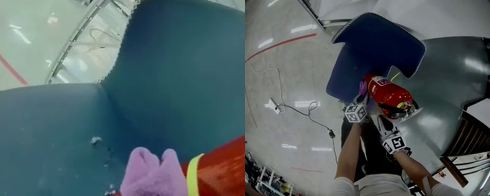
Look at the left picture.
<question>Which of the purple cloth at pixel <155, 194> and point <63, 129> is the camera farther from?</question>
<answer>Point <63, 129></answer>
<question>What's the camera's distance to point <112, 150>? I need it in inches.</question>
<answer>9.9 inches</answer>
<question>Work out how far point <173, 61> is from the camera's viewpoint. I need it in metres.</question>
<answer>0.277 metres</answer>
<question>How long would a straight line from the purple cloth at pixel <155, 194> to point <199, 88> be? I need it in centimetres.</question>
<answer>23.9 centimetres</answer>
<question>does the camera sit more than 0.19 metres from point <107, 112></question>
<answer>Yep</answer>
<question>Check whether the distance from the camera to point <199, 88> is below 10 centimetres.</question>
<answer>Nope</answer>
